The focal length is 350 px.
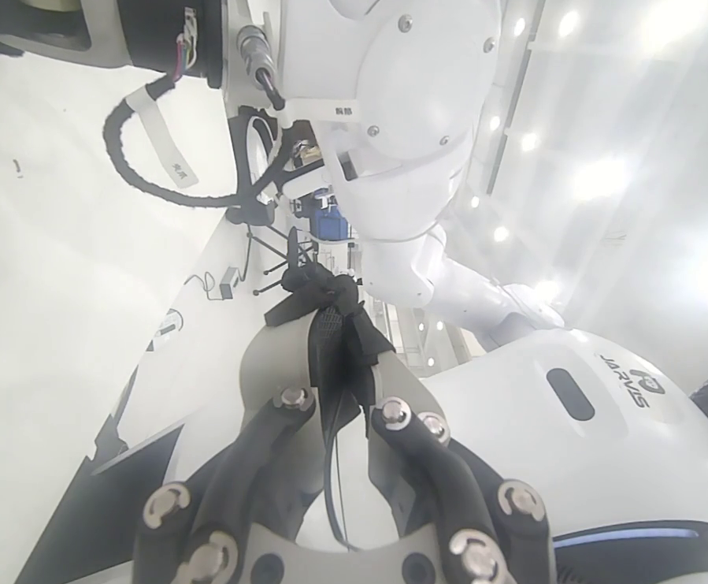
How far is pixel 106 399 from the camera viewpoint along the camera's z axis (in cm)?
32.8

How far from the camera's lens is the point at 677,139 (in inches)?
142.07

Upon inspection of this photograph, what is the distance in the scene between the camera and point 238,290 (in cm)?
286.9

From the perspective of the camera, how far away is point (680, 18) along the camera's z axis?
3.704 meters

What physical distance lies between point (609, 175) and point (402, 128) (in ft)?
16.682

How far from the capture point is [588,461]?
326 millimetres

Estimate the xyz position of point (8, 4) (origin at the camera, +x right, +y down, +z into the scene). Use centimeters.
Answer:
(-11.9, -9.8, 13.0)

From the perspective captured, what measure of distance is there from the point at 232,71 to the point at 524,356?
42.7 cm

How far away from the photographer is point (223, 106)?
71.3 centimetres

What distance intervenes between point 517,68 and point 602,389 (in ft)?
21.670

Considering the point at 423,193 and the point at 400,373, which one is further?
the point at 423,193

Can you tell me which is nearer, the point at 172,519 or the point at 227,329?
the point at 172,519

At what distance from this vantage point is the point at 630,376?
36.8 centimetres

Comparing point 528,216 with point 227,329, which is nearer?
point 227,329

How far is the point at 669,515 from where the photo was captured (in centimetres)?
29.2

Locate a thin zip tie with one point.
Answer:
(330, 497)

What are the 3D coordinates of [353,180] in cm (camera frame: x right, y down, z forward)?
(-0.1, -7.0, 23.4)

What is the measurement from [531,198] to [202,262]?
4.725 metres
